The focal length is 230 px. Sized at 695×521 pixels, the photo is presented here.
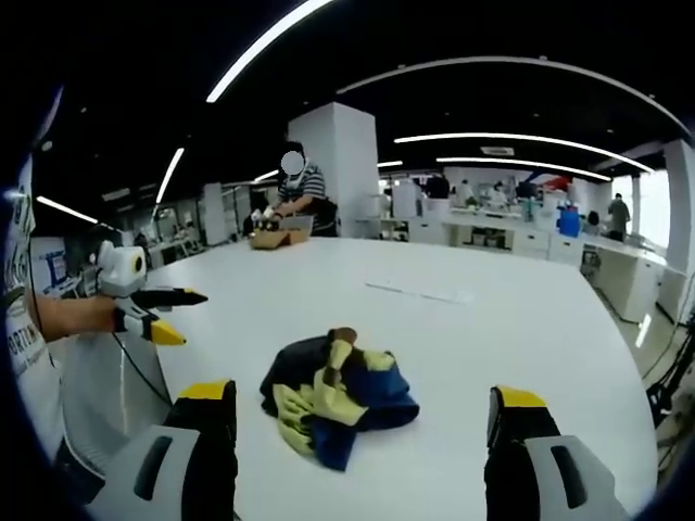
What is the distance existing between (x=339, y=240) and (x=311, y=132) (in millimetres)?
2389

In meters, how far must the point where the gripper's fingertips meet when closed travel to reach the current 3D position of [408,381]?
0.208

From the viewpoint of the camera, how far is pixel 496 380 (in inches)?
10.80

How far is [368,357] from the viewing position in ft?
0.888

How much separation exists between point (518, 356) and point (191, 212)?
20.275 ft

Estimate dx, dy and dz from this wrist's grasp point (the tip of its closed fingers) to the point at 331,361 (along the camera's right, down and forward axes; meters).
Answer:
(-0.040, 0.030, 0.100)

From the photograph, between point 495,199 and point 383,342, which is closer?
point 383,342

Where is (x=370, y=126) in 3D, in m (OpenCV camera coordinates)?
(0.182, -2.472, 3.108)

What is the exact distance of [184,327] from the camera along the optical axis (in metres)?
0.458

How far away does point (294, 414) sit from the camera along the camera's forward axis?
226mm

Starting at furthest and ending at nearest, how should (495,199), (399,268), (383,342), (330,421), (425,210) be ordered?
(495,199) > (425,210) > (399,268) > (383,342) > (330,421)

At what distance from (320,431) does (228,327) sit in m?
0.374

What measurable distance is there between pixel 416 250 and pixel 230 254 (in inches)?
44.80

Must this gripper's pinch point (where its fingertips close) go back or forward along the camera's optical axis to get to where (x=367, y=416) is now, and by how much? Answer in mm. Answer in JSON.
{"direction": "forward", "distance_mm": 98}

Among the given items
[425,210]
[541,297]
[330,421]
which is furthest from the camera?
[425,210]

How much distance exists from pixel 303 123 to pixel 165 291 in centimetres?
353.3

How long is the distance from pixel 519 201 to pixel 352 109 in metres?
4.505

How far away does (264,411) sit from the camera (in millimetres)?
253

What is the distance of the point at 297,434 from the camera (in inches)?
8.35

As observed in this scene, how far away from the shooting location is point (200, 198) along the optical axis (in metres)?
4.424

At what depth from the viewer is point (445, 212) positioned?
2.481 m

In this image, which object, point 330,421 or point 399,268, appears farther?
point 399,268

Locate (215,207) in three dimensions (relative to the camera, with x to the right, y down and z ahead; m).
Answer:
(-3.556, -1.787, 4.691)

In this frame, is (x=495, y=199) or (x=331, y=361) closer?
(x=331, y=361)

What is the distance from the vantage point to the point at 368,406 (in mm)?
224

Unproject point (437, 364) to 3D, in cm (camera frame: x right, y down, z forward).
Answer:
(12.3, 13.3, 33.3)

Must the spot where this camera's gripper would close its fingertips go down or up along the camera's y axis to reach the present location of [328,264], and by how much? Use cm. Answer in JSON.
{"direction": "up", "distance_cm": 11.9}
